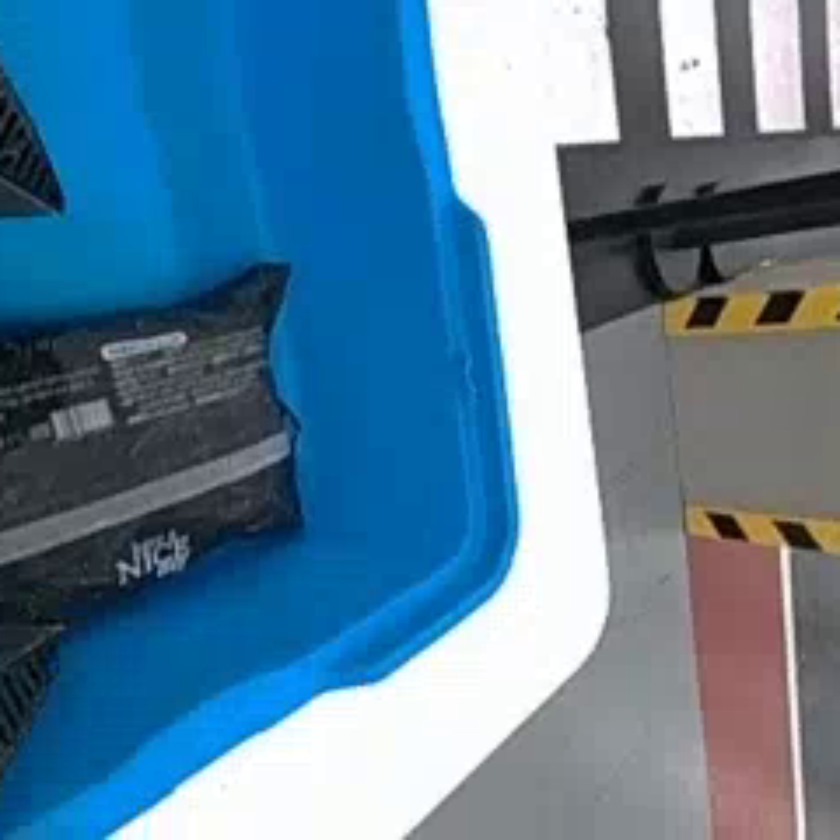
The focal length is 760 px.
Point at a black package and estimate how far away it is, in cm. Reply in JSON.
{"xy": [43, 463], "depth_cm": 18.5}
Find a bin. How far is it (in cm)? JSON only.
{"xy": [236, 113], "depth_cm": 25.1}
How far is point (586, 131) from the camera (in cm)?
187.1
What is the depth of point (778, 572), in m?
2.282
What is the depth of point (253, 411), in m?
0.225
